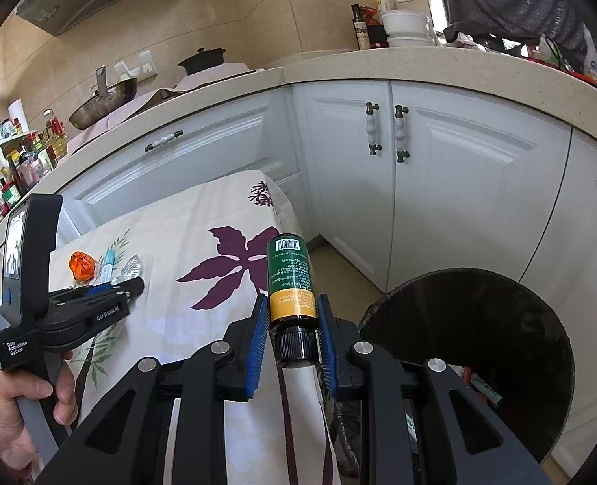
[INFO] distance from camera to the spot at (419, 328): 25.7 centimeters
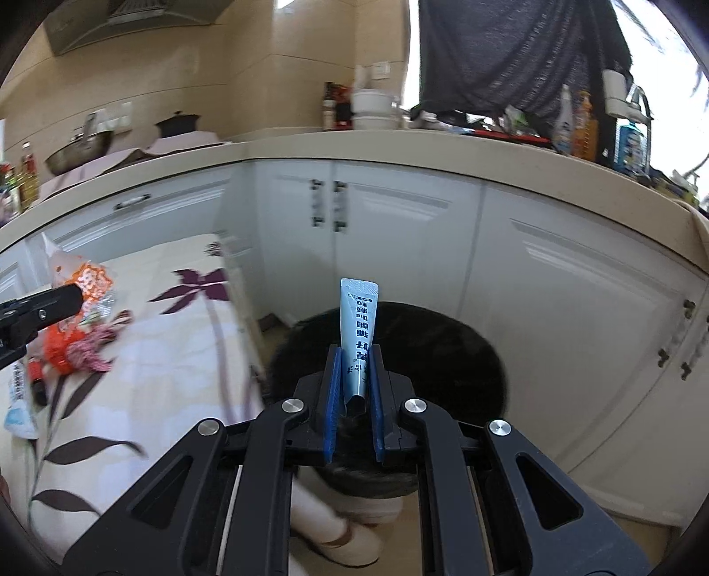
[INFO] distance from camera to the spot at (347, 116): 93.1 centimeters
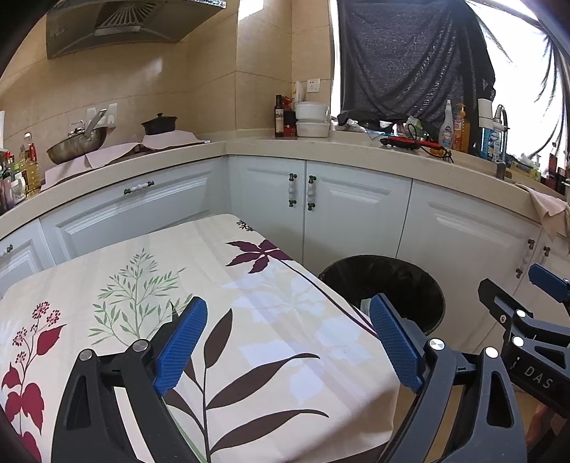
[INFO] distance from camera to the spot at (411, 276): 45.7 centimeters
